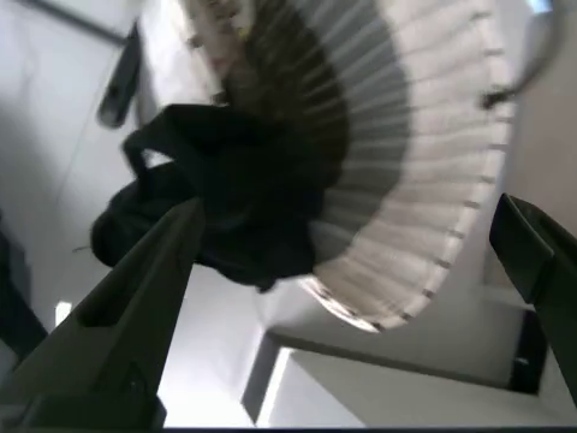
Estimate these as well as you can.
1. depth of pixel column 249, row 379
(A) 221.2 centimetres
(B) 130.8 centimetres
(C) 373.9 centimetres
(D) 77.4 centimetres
(D) 77.4 centimetres
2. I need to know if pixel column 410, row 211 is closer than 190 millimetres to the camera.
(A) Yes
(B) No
(B) No
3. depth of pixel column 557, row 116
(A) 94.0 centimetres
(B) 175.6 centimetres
(A) 94.0 centimetres
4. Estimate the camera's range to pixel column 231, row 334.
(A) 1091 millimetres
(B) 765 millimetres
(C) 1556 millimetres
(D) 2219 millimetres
(B) 765 millimetres
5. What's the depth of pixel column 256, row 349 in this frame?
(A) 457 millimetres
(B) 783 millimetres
(B) 783 millimetres
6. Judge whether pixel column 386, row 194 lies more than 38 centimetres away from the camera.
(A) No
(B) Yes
(B) Yes
